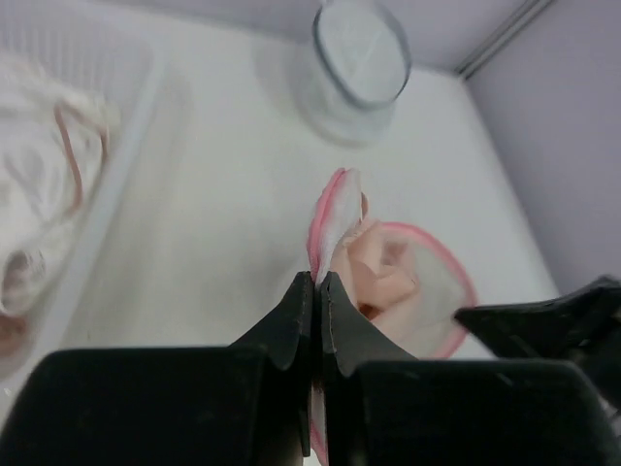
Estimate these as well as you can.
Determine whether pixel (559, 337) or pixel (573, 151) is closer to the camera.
pixel (559, 337)
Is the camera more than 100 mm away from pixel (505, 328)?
yep
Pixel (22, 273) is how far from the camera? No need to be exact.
about 274 mm
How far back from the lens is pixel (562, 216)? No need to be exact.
about 719 mm
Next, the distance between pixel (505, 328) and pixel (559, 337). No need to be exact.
about 39 mm
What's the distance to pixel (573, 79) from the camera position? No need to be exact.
about 687 mm
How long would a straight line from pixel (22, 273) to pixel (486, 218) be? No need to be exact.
about 668 mm
